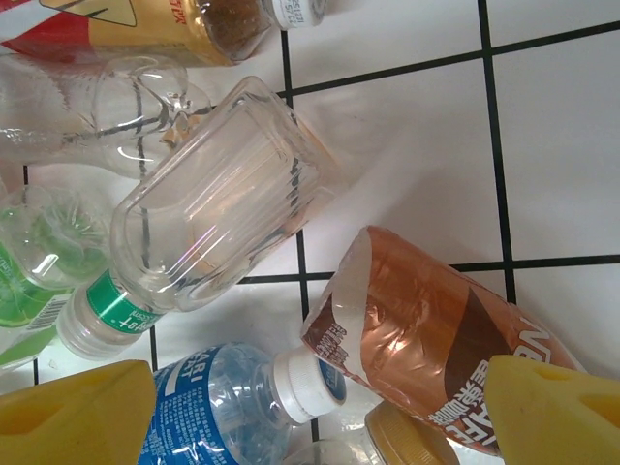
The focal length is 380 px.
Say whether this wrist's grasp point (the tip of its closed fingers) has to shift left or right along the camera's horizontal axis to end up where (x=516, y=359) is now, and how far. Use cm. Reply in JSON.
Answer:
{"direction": "right", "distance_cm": 4.4}

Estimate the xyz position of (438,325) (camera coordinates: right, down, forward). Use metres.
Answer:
(0.042, 0.030, 0.126)

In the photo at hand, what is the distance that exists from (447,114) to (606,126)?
0.07 metres

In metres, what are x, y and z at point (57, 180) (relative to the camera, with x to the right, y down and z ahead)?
(-0.171, -0.038, 0.257)

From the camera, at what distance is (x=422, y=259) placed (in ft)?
0.46

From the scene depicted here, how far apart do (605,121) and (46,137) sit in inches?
11.42

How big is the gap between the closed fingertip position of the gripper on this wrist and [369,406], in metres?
0.12

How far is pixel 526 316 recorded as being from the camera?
0.14 meters

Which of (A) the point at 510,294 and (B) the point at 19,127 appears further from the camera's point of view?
(B) the point at 19,127

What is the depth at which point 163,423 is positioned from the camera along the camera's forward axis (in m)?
0.16

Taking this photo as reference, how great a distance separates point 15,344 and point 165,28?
7.48 inches

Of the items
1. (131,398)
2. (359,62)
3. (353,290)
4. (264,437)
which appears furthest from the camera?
(359,62)

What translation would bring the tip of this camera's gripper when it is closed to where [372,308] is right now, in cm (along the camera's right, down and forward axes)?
(1.9, -1.0, 3.5)

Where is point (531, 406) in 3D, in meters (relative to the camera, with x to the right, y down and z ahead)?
(0.043, 0.033, 0.074)

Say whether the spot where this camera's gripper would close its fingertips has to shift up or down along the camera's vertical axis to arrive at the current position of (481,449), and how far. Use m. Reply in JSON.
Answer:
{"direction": "down", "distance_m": 0.041}

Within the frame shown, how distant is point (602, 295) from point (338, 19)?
0.18 metres

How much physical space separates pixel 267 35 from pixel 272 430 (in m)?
0.20

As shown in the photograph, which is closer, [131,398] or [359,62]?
[131,398]

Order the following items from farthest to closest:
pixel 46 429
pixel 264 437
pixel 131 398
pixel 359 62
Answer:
pixel 359 62, pixel 264 437, pixel 131 398, pixel 46 429

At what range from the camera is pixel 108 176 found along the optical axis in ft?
0.80

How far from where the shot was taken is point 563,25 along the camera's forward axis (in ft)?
0.55

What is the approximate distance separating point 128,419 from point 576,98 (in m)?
0.20

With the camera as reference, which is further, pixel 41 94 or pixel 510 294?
pixel 41 94

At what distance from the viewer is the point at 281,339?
0.680ft

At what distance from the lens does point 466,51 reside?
7.12 inches

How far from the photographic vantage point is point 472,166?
180 mm

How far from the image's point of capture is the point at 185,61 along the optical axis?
0.19 metres
